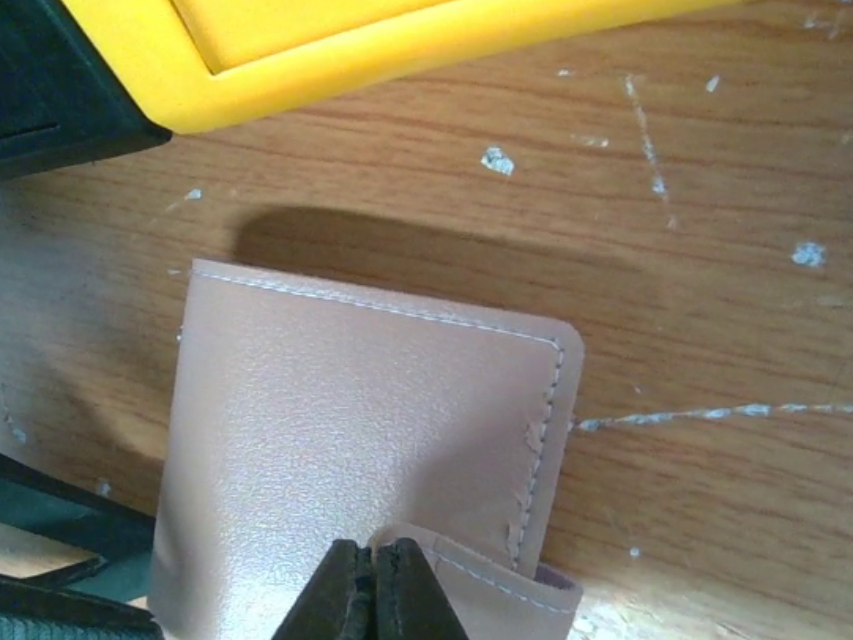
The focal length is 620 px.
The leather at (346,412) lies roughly 0.026 m from the fingertips.
